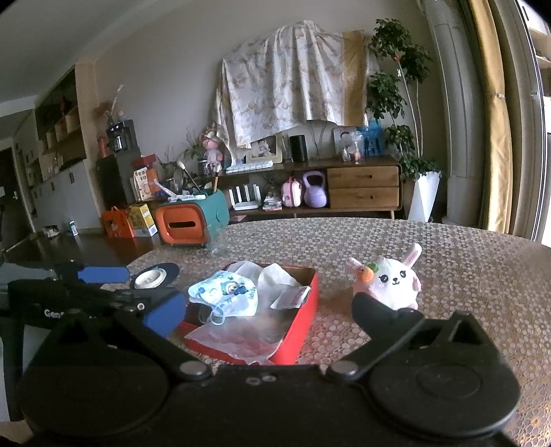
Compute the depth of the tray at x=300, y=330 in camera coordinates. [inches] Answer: Roughly 14 inches.
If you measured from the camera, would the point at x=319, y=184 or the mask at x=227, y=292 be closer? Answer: The closer one is the mask at x=227, y=292.
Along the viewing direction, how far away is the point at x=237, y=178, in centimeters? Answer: Roughly 211 centimeters from the viewpoint.
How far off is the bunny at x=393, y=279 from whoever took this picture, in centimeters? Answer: The depth is 35 centimeters.
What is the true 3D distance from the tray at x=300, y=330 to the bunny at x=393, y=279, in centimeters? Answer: I get 16 centimeters.
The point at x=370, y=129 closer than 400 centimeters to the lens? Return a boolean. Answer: true
